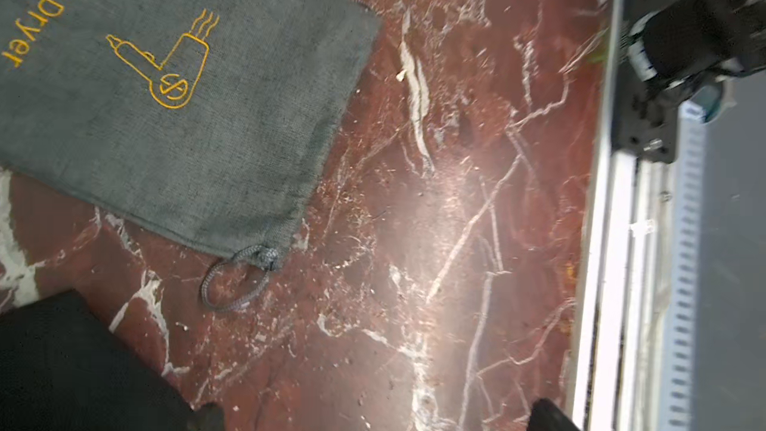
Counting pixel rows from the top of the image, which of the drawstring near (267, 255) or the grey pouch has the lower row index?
the grey pouch

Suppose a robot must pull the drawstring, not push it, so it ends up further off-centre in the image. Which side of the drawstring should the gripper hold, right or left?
left

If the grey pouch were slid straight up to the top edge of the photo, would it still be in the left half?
yes

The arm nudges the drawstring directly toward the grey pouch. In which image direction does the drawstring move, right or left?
left

